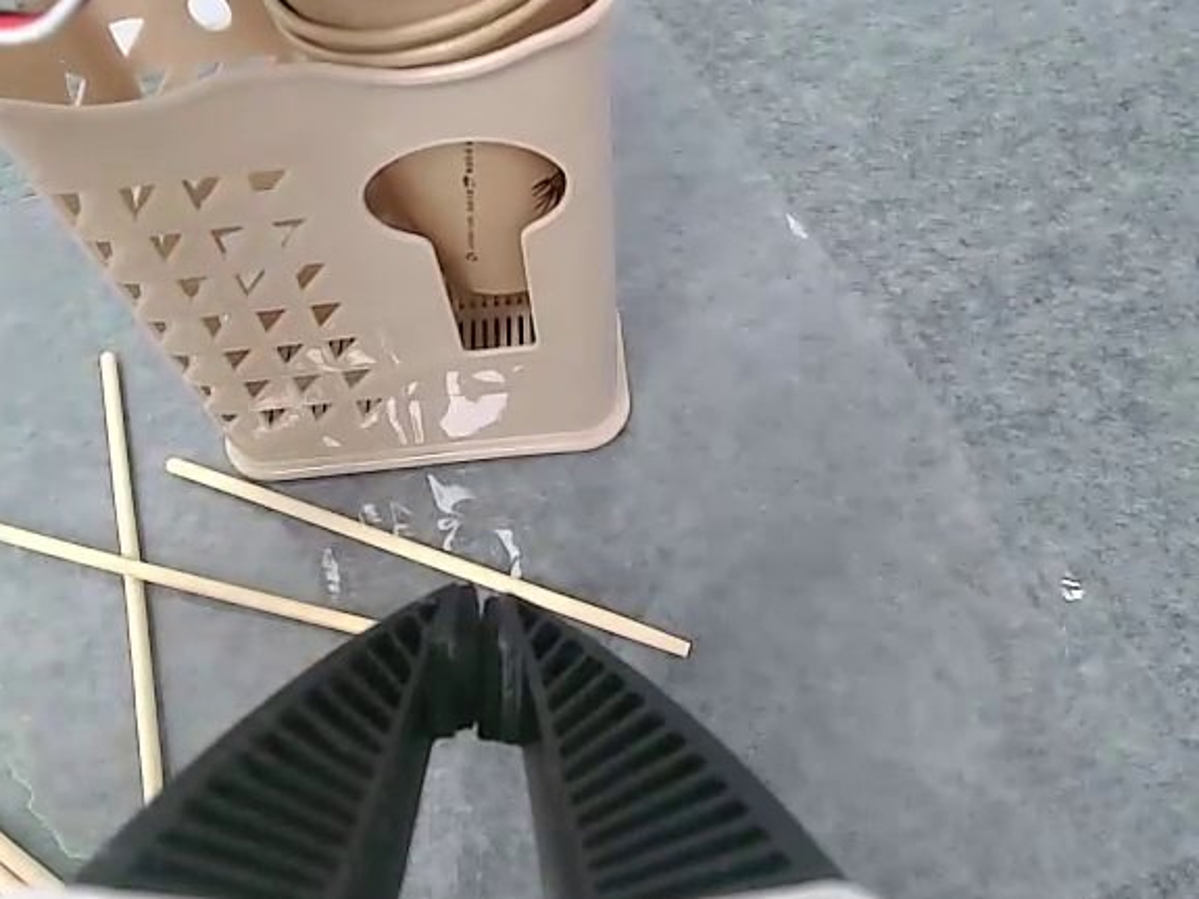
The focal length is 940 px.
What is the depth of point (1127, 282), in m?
0.343
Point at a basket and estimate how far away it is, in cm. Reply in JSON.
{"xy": [368, 382], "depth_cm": 28.8}
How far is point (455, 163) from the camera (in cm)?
22.3
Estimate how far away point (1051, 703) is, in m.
0.267
